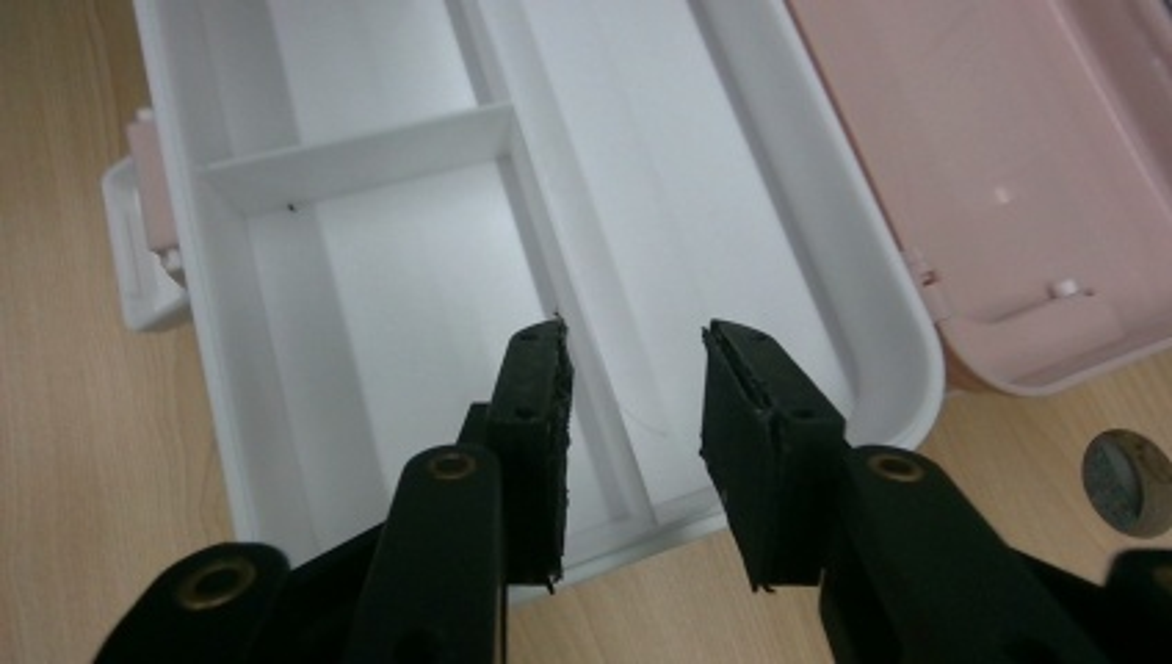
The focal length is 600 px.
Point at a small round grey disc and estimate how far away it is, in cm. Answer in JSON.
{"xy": [1126, 480], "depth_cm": 28.3}
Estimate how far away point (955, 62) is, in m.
0.220
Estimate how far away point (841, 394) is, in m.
0.161
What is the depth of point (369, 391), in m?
0.147
